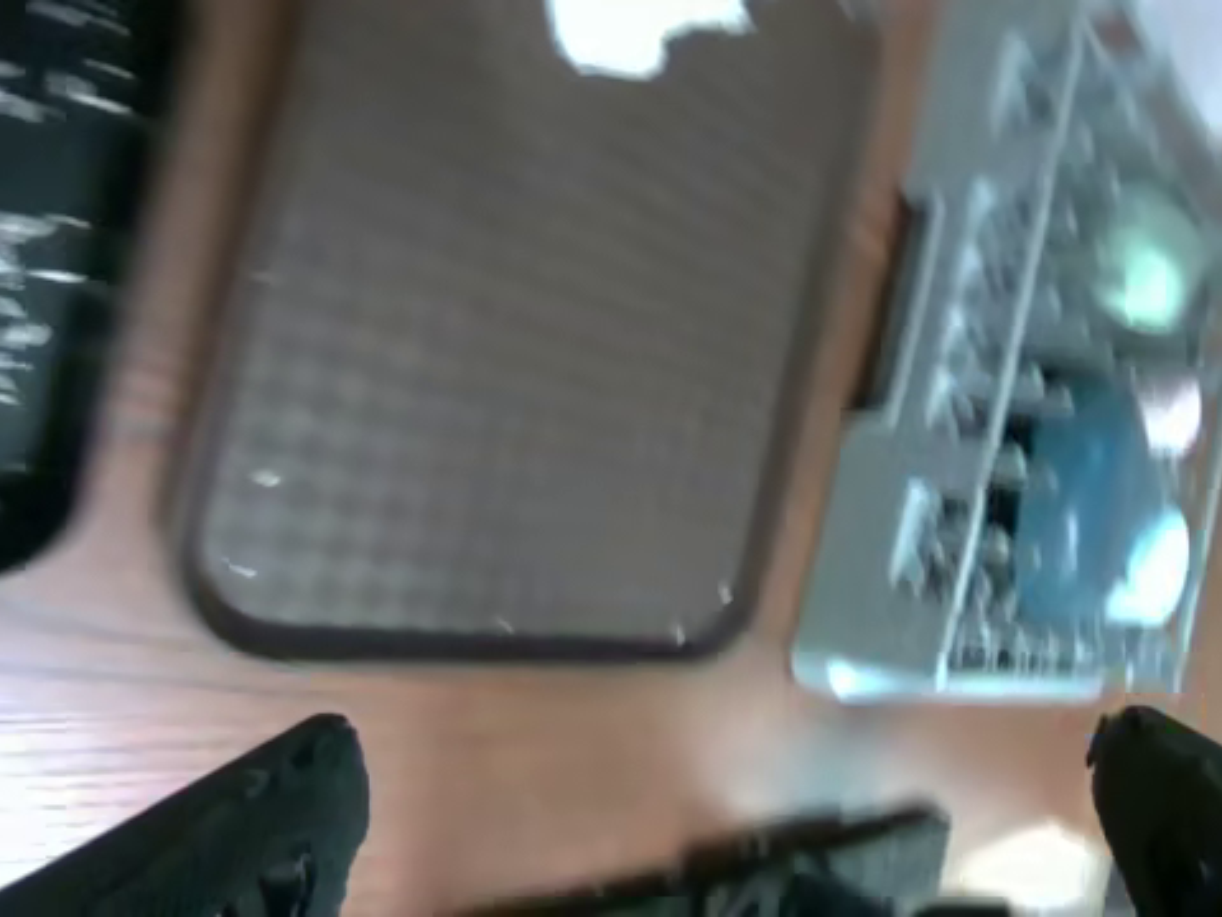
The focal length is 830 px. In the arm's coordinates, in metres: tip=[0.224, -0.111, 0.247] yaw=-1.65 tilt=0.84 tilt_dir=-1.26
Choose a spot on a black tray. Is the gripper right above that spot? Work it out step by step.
Black tray: at (36, 77)
Where the gripper would land: (165, 471)
Offset right in the picture ≈ -0.021 m
Offset up in the picture ≈ 0.117 m
Picture right, in the arm's axes = (cos(yaw), sin(yaw)) = (cos(-1.65), sin(-1.65)) = (-0.079, -0.997)
Picture up, in the arm's axes = (-sin(yaw), cos(yaw)) = (0.997, -0.079)
Move = offset right × picture right + offset up × picture up = -0.021 × (-0.079, -0.997) + 0.117 × (0.997, -0.079) = (0.118, 0.012) m
Goal = tip + move = (0.224, -0.111) + (0.118, 0.012) = (0.342, -0.099) m
Distance to move = √(0.118² + 0.012²) = 0.119 m
Lined up (within 0.02 m)? 0.119 ≥ 0.02, so no
